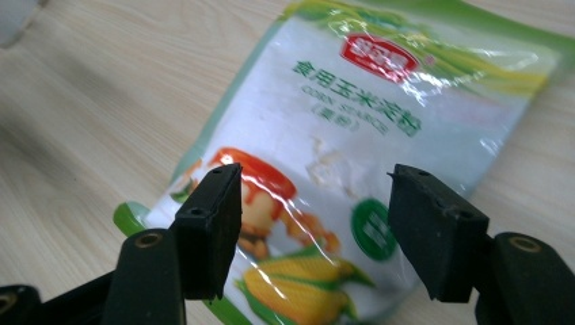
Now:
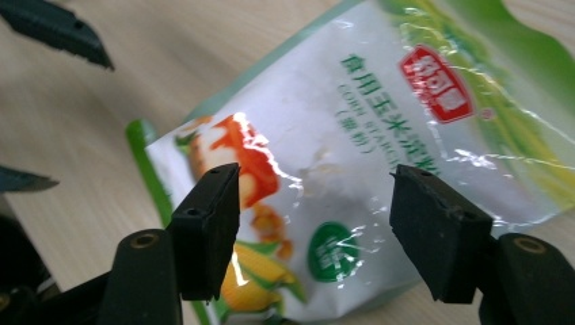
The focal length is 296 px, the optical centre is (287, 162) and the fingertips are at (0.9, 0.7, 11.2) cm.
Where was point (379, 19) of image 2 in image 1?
[306, 28]
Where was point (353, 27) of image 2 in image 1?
[288, 41]
